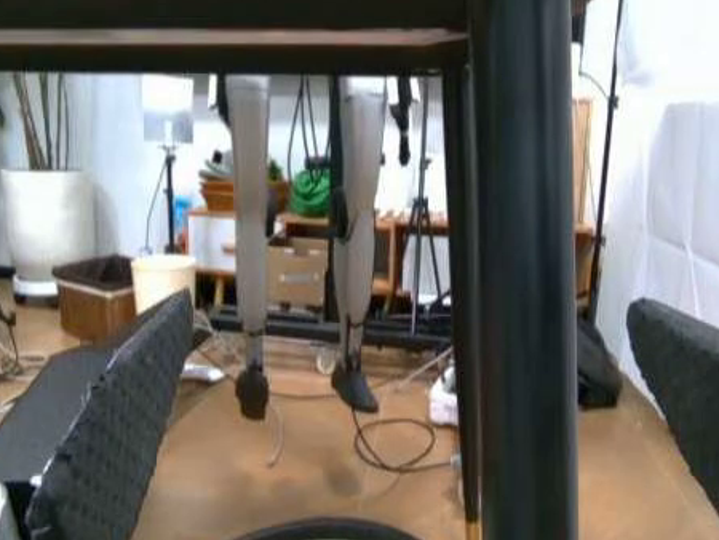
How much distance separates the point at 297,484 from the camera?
1.31 metres

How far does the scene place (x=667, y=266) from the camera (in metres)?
1.52

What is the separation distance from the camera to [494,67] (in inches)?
9.17

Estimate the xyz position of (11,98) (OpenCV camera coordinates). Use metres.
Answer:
(-1.889, -0.699, 2.815)

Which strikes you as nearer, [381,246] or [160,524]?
[160,524]

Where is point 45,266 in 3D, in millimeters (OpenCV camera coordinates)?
(-1515, -14, 2479)

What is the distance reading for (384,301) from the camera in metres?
2.32

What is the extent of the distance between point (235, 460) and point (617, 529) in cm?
96.5

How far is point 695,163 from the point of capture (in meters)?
1.37

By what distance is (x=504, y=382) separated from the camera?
23.8cm

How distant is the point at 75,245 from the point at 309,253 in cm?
126.2

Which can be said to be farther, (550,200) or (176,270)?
(176,270)

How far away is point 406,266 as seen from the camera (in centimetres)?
227.3

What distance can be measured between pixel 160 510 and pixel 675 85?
1627 mm

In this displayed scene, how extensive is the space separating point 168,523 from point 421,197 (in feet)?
4.45

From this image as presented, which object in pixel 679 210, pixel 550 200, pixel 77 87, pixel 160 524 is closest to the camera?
pixel 550 200

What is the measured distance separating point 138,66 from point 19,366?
137.2cm

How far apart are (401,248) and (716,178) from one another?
1213mm

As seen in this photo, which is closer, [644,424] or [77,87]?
[644,424]

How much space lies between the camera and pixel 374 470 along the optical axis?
1.39m

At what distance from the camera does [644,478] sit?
1359mm

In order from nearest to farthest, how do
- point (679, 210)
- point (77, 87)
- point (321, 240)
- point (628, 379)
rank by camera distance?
point (679, 210) < point (628, 379) < point (321, 240) < point (77, 87)

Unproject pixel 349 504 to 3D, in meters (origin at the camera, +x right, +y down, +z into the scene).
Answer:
(-0.025, 0.429, 1.249)
